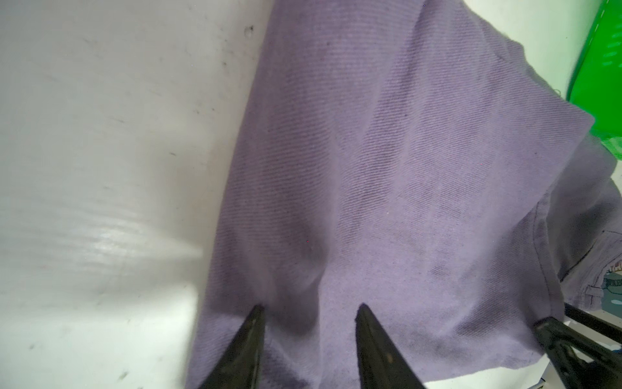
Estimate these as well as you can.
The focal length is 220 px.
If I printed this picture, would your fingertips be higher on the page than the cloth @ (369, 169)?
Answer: No.
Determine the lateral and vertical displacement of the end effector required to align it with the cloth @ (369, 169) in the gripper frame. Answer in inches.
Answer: Right 1.2 inches; up 1.9 inches.
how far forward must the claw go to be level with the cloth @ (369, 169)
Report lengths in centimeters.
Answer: 3.9 centimeters.
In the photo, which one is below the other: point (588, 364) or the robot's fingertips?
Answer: Point (588, 364).
